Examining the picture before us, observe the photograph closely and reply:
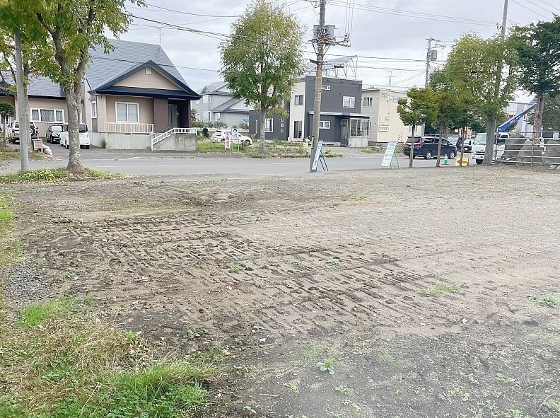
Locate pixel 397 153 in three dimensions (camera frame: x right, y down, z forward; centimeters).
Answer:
(1046, -496, 4078)

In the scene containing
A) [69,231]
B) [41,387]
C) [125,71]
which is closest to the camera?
[41,387]

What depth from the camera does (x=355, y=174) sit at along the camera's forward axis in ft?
63.3

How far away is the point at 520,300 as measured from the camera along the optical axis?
472 centimetres

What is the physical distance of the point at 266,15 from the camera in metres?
29.3

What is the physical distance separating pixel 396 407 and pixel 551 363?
1.43 m

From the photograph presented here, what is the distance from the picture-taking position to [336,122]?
5144 cm

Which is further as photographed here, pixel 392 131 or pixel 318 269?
pixel 392 131

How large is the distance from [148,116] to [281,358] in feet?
115

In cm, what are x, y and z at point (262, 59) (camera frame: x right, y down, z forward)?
(-111, -962, 2947)

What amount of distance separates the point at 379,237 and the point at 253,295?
335 centimetres

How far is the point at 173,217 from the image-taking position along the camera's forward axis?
8.76m

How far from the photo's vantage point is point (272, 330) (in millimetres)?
3904

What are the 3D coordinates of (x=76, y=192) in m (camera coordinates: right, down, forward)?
(-5.30, -0.44, 11.94)

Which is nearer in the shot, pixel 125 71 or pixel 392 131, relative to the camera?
pixel 125 71

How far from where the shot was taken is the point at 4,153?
76.8ft

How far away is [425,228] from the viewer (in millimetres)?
8281

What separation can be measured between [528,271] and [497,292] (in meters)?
1.06

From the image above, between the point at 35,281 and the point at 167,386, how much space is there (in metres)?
2.68

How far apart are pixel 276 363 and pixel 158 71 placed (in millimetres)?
34337

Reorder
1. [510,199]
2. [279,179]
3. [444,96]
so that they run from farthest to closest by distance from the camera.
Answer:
[444,96]
[279,179]
[510,199]

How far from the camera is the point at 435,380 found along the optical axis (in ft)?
10.5

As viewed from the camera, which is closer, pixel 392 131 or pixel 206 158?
pixel 206 158
